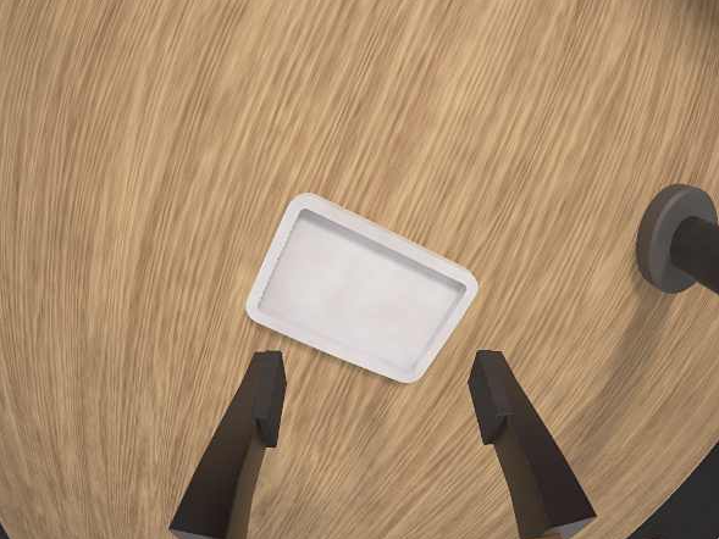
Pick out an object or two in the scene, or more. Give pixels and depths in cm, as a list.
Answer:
- tray (358, 290): 25.7 cm

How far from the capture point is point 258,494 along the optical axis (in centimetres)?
33.9

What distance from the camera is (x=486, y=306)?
0.27 metres

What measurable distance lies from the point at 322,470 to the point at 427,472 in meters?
0.10

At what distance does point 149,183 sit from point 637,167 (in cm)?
34.9

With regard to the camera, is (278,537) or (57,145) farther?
(278,537)

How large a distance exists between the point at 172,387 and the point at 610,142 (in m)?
0.39

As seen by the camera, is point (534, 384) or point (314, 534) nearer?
point (534, 384)

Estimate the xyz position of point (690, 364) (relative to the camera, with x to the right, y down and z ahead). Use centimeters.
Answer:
(35.0, 10.7, 30.1)

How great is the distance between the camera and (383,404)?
295 mm

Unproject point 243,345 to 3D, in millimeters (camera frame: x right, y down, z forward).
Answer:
(-85, 57, 275)

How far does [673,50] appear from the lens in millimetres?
197

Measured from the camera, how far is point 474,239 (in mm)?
249

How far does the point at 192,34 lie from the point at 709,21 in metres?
0.41

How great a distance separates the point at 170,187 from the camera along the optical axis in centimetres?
23.3

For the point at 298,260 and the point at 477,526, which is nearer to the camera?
the point at 298,260

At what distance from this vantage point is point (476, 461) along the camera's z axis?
325 mm

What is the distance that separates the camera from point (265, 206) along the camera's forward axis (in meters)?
0.24
